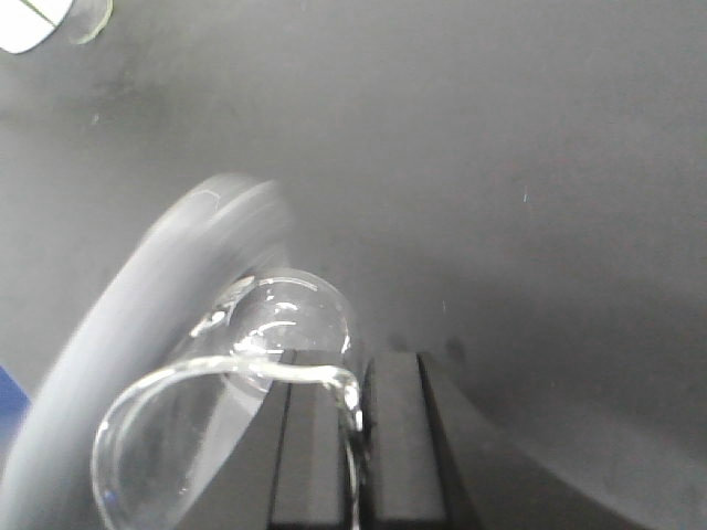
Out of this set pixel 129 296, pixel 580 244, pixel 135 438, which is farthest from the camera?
pixel 580 244

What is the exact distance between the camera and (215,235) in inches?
6.27

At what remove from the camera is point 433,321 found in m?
0.345

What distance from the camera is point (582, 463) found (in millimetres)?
279

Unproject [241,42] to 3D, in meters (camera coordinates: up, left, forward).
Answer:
(0.212, 0.115, 0.568)

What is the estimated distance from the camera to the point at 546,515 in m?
0.063

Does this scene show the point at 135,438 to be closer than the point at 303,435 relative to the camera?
No

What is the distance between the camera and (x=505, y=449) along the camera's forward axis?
78 mm

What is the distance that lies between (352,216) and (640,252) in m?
0.192

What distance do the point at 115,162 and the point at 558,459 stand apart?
0.516m

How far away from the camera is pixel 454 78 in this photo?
42.7 centimetres

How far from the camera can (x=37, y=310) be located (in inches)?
21.48

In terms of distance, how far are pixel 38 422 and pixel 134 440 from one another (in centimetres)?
3.6

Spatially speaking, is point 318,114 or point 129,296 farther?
point 318,114

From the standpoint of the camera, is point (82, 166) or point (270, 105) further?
point (82, 166)

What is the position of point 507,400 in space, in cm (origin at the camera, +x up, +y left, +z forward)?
(-8.6, -8.6, 30.7)

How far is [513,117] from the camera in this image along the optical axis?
0.387m

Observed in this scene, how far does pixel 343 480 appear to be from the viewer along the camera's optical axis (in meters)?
0.077

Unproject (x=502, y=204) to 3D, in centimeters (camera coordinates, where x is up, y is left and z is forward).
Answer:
(2.8, -9.8, 36.1)

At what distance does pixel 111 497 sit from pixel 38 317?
1.615 feet

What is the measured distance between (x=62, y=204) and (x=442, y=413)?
2.021ft

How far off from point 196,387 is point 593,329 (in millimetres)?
238

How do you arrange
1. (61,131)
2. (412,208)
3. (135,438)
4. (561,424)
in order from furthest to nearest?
(61,131)
(412,208)
(561,424)
(135,438)
